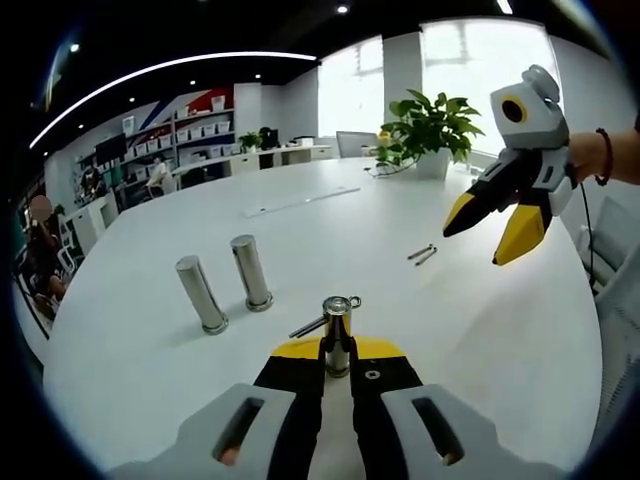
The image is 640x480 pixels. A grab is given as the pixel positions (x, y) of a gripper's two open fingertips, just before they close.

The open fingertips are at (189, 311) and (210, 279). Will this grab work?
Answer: Yes

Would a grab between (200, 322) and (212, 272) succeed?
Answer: Yes

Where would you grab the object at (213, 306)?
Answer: [[194, 322], [207, 273]]

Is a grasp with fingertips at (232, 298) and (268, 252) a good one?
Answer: Yes

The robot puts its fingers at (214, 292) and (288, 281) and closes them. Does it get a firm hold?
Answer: No

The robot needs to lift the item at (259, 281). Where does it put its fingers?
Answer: [[219, 281], [281, 263]]

